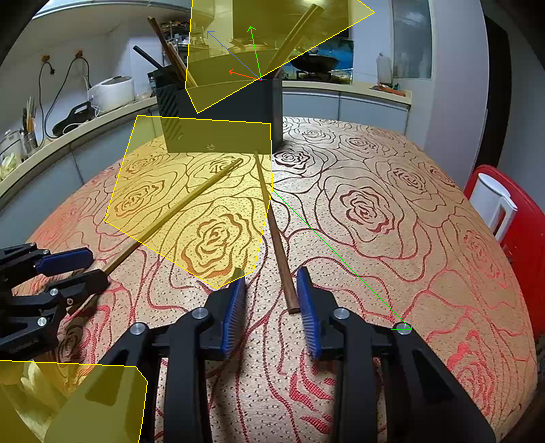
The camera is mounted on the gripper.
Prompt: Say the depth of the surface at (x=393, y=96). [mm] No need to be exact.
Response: around 788 millimeters

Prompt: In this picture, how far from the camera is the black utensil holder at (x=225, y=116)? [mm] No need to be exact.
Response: around 277 millimeters

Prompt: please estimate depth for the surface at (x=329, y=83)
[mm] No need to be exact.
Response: around 873 millimeters

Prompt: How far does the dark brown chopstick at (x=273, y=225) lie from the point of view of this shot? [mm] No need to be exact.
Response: around 172 millimeters

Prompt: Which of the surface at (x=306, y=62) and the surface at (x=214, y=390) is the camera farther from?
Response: the surface at (x=306, y=62)

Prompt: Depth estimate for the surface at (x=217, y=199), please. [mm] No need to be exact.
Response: around 207 millimeters

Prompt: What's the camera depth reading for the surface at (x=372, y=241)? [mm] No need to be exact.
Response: around 156 millimeters

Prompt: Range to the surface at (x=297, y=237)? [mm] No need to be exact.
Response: around 162 millimeters

